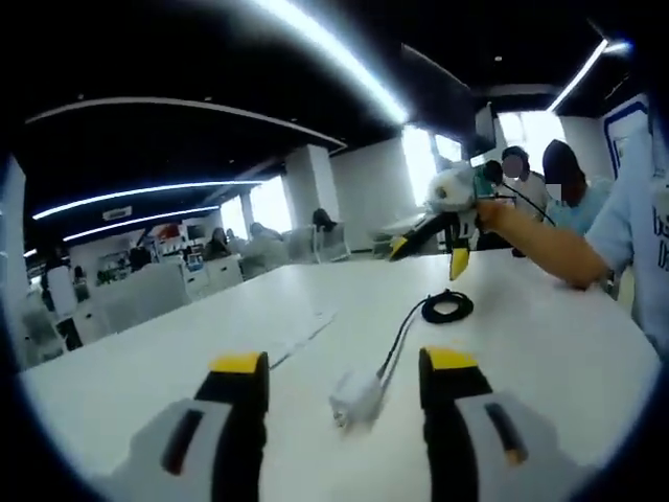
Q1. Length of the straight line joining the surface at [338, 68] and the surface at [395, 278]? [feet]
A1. 9.5 feet.

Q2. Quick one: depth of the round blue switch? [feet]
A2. No round blue switch in this image.

